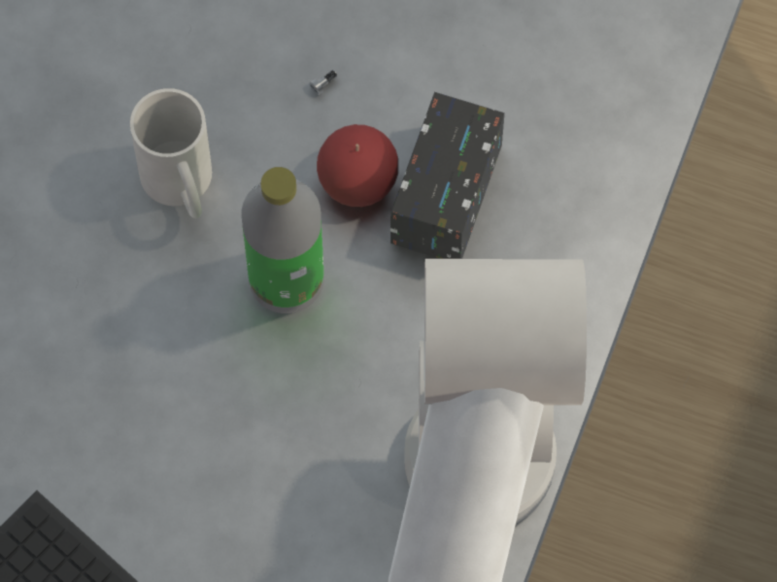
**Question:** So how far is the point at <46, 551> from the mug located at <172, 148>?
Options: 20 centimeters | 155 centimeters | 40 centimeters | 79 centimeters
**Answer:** 40 centimeters

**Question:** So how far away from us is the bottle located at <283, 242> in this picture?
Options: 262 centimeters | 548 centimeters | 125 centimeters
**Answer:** 262 centimeters

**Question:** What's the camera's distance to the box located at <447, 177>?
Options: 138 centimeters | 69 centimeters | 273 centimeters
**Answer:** 273 centimeters

